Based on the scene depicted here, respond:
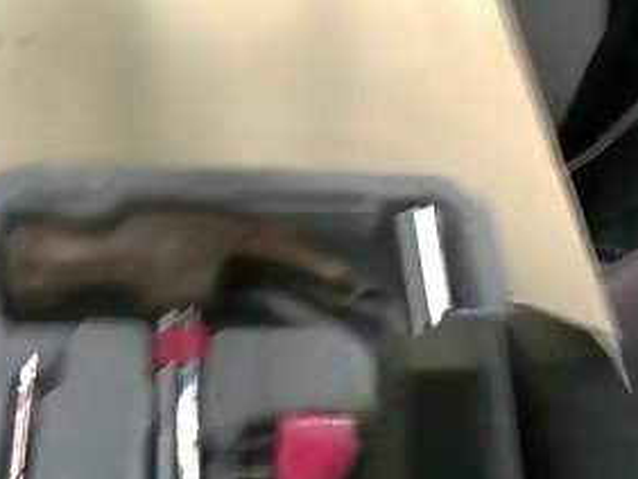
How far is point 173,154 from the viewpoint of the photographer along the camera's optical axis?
0.773 ft

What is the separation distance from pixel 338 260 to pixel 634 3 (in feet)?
2.51

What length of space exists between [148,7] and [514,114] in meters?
0.11

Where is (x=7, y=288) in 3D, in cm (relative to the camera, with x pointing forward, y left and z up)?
(18.6, 6.2, -1.0)

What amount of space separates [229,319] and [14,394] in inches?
1.72

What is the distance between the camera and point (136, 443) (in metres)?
0.17

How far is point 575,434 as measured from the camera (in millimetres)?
66

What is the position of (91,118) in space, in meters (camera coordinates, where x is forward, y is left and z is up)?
(0.241, 0.059, 0.032)

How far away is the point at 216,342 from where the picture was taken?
18.4 cm

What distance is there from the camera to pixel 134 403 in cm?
17.5

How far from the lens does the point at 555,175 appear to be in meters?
0.24

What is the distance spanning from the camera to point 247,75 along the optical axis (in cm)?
25.7

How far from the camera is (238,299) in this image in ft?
0.63

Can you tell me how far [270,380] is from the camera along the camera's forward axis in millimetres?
180

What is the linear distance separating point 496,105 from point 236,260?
10.5cm

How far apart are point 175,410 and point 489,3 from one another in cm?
18.0

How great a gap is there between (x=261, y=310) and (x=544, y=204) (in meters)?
0.09

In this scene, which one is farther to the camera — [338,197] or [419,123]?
[419,123]

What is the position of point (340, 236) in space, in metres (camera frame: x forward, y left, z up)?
(0.206, -0.005, 0.001)
